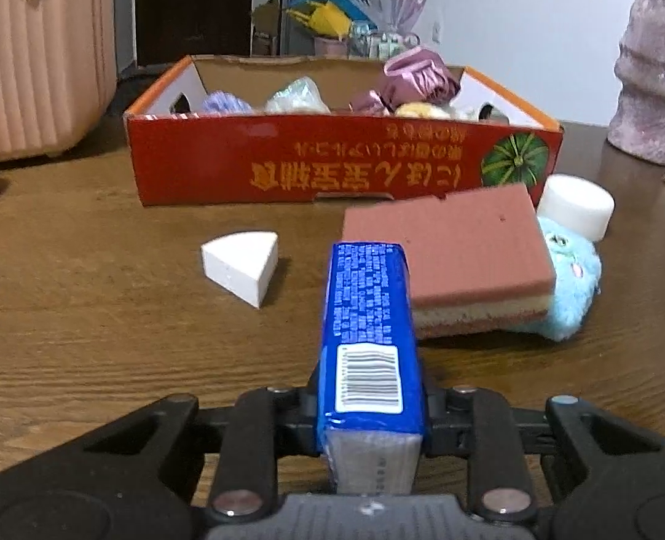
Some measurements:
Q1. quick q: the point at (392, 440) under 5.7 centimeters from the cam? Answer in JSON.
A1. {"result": false}

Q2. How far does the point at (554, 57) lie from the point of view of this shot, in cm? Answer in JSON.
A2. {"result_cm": 98.4}

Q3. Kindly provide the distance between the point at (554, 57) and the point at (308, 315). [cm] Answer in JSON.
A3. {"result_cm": 109.6}

